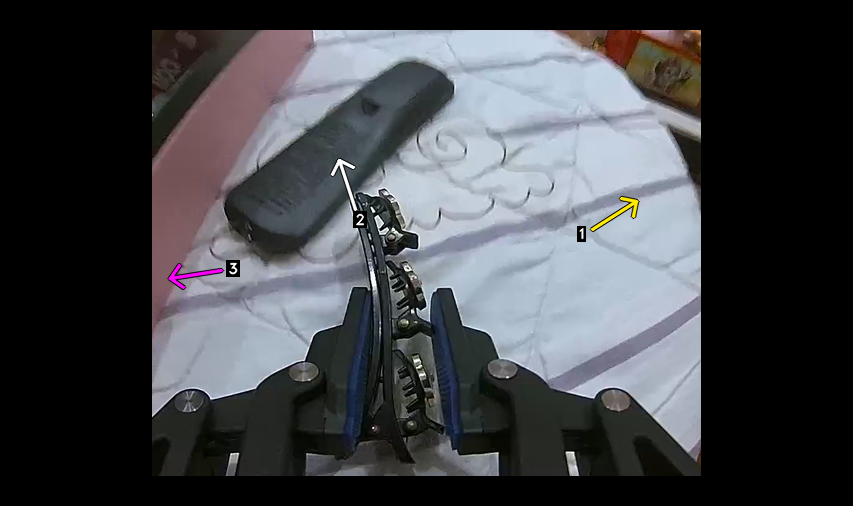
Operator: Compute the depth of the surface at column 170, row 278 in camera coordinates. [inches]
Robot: ~5.1 inches.
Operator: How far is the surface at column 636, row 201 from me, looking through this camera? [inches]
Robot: ~7.0 inches.
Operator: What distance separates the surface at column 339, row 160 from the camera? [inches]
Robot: ~6.3 inches.
